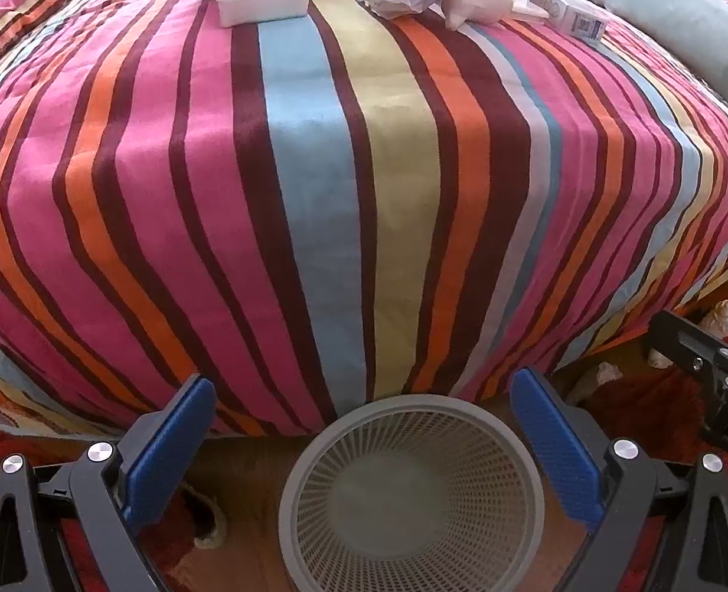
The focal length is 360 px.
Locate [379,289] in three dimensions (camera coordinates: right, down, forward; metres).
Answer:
(0.009, -0.004, 0.194)

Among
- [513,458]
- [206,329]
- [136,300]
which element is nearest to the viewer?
[136,300]

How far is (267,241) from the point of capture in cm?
15.2

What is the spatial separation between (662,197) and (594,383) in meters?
0.42

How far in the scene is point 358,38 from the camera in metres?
0.15

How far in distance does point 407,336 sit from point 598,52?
0.29m

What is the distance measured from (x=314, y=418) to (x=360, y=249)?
0.21 metres

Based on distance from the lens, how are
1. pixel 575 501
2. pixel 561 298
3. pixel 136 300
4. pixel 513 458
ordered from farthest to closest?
pixel 513 458
pixel 561 298
pixel 136 300
pixel 575 501

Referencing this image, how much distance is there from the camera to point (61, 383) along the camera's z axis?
0.642ft

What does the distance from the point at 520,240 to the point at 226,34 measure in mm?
202

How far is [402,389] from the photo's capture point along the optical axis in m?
0.31

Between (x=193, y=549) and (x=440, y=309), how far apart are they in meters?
0.54

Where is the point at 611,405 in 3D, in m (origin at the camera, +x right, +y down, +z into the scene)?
(0.311, 0.142, 0.367)

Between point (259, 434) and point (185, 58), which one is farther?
point (259, 434)

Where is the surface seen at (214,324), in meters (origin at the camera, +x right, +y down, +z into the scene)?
(-0.082, 0.016, 0.188)

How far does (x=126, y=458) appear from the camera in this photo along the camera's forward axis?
65 mm

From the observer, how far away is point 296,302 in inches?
7.43

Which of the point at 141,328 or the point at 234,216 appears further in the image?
the point at 141,328

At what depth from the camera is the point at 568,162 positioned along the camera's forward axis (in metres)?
0.16

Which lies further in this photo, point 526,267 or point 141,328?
point 526,267

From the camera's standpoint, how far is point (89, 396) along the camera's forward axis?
0.22m

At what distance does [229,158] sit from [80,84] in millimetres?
127

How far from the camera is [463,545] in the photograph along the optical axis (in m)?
0.35
